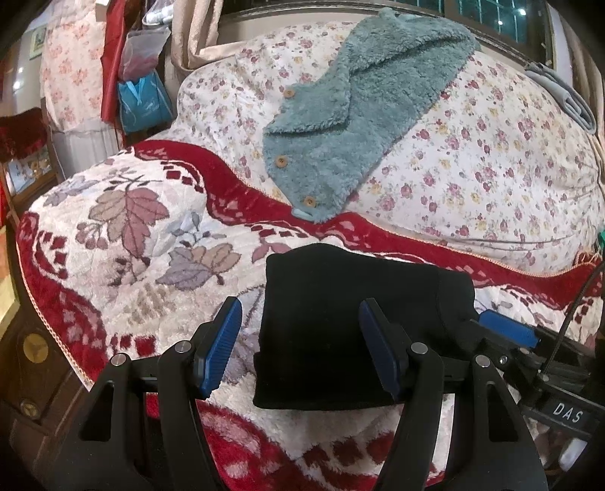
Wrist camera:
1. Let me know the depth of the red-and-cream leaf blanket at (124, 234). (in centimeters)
29.7
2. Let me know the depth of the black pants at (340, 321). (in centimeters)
15.8
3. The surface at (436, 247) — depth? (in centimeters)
42.9
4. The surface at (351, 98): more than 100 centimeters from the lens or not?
no
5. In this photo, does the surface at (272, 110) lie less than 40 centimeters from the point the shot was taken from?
no
